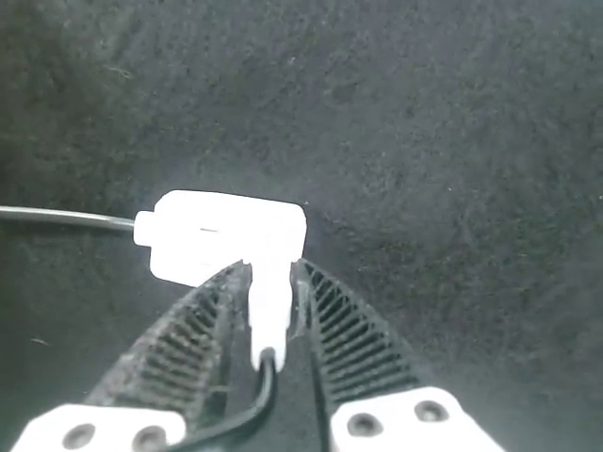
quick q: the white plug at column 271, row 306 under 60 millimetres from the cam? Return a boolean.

false

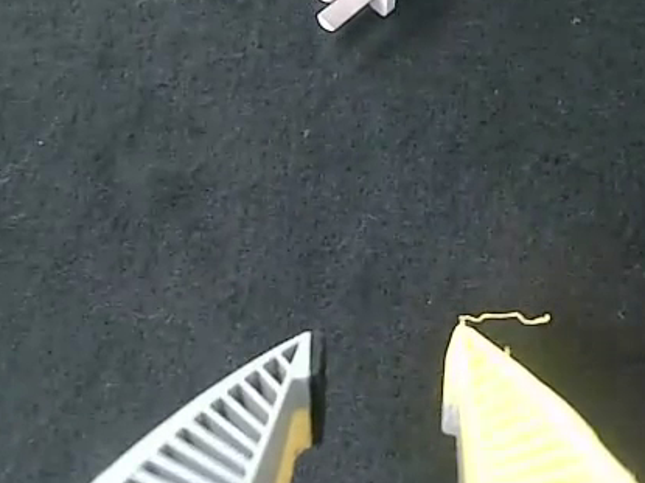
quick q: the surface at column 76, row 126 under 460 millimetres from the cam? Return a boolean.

true

